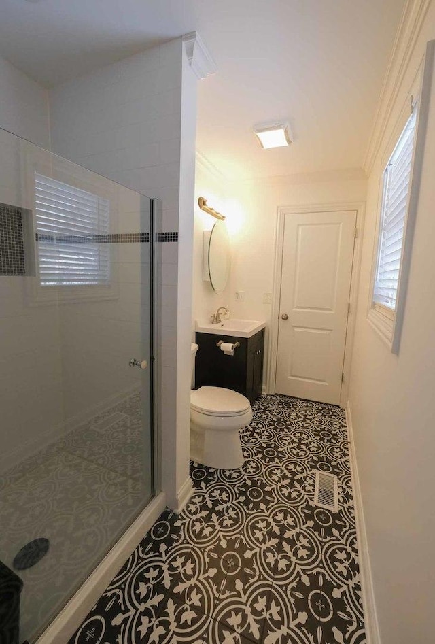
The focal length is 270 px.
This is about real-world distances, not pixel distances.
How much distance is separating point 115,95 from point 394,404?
2027mm

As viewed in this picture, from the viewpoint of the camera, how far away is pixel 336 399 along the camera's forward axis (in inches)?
114

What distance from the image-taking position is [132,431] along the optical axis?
5.01 ft

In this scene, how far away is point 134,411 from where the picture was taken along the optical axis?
1.51 m

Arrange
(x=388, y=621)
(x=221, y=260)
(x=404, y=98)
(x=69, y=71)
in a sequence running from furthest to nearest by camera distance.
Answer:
(x=221, y=260) → (x=69, y=71) → (x=404, y=98) → (x=388, y=621)

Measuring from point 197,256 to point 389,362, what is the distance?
1860 millimetres

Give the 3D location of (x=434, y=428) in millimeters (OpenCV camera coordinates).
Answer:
(517, 254, 651)

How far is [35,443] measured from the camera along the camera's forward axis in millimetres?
1429

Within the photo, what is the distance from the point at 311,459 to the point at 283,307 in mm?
1519

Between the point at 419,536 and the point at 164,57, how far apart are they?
2110 mm

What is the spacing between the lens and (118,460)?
1505 millimetres

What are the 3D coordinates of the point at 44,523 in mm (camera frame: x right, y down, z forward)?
(-748, 870, 1184)

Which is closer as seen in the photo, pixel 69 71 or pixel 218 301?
pixel 69 71

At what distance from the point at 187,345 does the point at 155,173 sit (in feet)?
3.02

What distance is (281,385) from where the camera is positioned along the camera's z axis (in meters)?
3.10

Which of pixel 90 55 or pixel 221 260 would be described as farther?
pixel 221 260

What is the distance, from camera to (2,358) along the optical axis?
138 centimetres

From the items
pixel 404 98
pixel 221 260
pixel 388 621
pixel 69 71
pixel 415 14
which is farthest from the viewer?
pixel 221 260

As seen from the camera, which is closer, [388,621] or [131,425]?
[388,621]

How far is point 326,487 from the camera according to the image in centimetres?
176

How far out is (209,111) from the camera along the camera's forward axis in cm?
182

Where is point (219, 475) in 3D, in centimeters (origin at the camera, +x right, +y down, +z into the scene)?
(1, 103, 184)

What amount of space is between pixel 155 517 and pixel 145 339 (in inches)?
38.0
